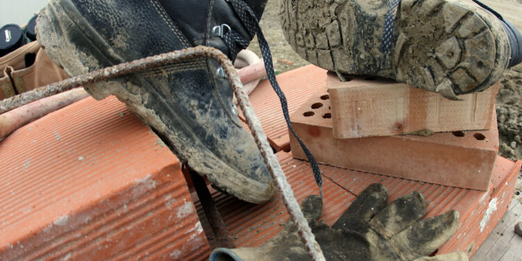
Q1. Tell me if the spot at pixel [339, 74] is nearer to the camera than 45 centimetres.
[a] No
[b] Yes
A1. a

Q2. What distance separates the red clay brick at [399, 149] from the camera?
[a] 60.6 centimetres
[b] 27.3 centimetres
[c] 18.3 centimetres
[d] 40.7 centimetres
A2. a

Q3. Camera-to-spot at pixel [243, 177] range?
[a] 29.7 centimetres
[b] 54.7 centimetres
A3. b

